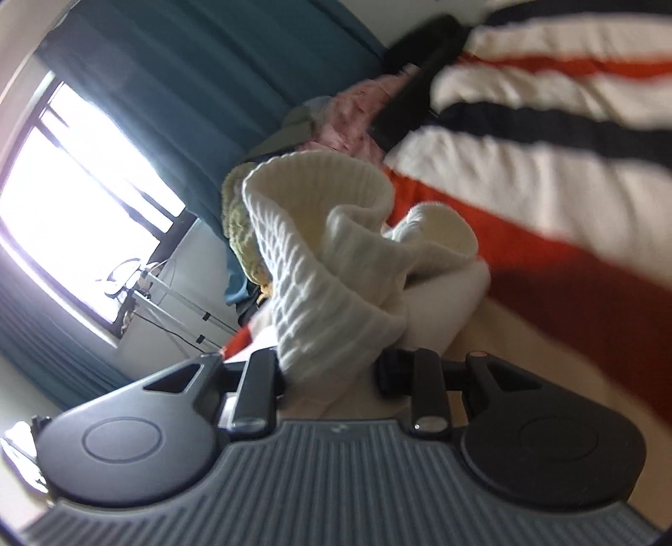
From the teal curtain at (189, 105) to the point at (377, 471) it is 172 centimeters.
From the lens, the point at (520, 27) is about 44 centimeters away.
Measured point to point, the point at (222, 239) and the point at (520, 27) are 151 centimeters apart.
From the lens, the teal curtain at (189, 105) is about 132 centimeters away.
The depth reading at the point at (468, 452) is 5 centimeters.
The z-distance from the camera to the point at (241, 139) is 147 centimeters.
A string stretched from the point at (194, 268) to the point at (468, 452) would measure 179 centimeters.
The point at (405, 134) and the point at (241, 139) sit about 91 centimeters from each other.
